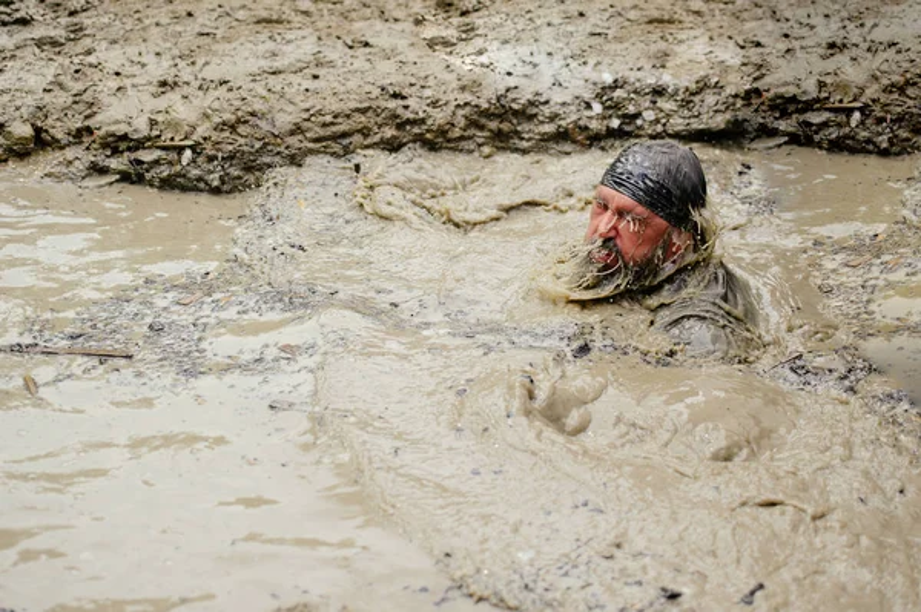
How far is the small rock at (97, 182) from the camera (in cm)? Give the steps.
Edges: (79, 184), (119, 179)
Real span ≈ 26.8 cm
Span in the image = √((119 - 79)² + (184 - 179)²) = 40 px
Focal length ≈ 860 px
Depth = focal length × real span / span in the image = 860 × 26.8 / 40 = 576.2 cm
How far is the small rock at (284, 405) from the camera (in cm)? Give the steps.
Edges: (268, 404), (296, 406)
Real span ≈ 11.4 cm
Span in the image = √((296 - 268)² + (406 - 404)²) = 28 px
Depth = focal length × real span / span in the image = 860 × 11.4 / 28 = 350.1 cm
